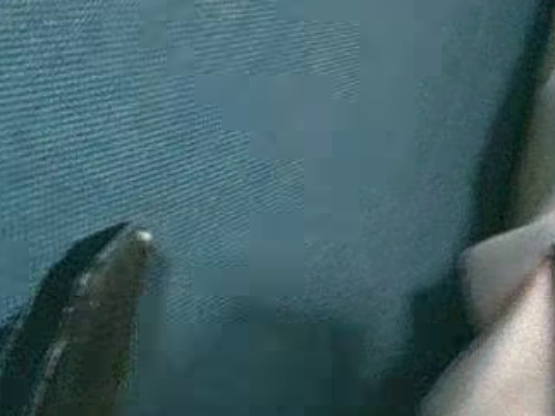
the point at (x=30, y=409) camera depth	7.4 cm.
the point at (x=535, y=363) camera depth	10.8 cm.
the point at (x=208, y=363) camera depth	15.1 cm.
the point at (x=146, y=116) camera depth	12.7 cm.
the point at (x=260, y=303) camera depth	15.7 cm.
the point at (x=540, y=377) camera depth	10.7 cm.
